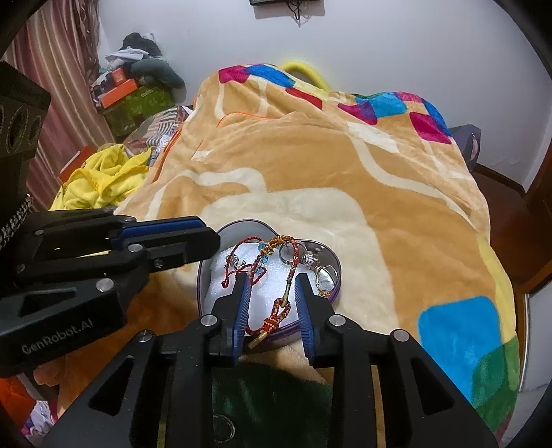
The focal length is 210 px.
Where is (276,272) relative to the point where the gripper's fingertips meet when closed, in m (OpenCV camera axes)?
(0.004, -0.005, 0.021)

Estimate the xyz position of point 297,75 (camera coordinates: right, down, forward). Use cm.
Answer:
(17.2, -94.1, 105.5)

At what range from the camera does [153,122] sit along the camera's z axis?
91.5 centimetres

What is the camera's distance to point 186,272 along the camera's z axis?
0.177 metres

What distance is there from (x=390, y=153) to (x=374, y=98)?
412 mm

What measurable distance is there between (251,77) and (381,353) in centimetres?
58.7

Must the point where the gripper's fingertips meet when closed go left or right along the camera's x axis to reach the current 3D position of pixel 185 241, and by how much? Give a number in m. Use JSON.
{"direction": "left", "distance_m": 0.044}

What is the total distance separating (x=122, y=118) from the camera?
115.6 cm

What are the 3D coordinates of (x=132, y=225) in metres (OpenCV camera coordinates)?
(-0.077, -0.002, 0.103)

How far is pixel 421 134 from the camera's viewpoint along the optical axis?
399 mm

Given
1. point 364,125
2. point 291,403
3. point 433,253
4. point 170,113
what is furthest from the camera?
point 170,113

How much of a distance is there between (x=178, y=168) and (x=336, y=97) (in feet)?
1.833

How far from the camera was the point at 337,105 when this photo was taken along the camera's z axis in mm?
535

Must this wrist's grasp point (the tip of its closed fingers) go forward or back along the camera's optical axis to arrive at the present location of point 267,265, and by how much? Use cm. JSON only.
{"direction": "forward", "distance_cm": 2.5}

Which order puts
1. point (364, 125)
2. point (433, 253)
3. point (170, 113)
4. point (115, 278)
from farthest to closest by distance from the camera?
1. point (170, 113)
2. point (364, 125)
3. point (433, 253)
4. point (115, 278)

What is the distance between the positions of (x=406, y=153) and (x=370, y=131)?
10.8cm

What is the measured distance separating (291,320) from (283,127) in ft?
0.770

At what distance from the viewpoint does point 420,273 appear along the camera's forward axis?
141mm

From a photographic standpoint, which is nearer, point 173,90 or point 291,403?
point 291,403

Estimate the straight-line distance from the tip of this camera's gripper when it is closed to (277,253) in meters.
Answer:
0.033

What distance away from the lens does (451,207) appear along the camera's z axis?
18.3cm

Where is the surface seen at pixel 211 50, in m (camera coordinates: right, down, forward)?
(-0.394, -1.223, 1.038)

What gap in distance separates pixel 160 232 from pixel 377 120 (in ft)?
1.938

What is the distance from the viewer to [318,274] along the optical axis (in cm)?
14.0

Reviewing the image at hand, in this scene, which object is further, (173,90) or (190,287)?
(173,90)

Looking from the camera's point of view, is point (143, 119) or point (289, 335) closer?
point (289, 335)

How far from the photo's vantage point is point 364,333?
74mm
